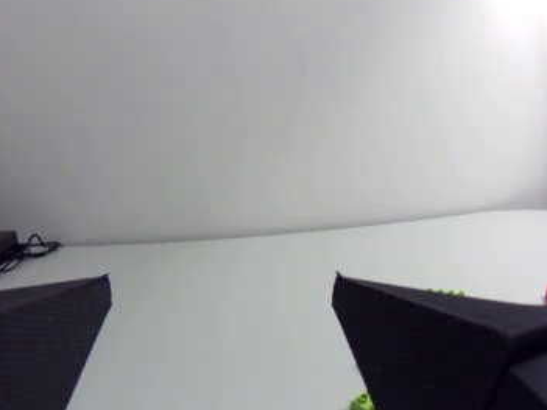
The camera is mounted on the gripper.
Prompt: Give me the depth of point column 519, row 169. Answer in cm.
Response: 90.5

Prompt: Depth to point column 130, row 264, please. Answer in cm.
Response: 64.6

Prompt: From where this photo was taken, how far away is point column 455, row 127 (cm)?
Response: 83.4

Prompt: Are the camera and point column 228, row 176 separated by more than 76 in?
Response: nope

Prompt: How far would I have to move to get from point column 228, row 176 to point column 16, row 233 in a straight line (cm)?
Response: 53.5

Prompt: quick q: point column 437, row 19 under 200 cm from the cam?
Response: yep

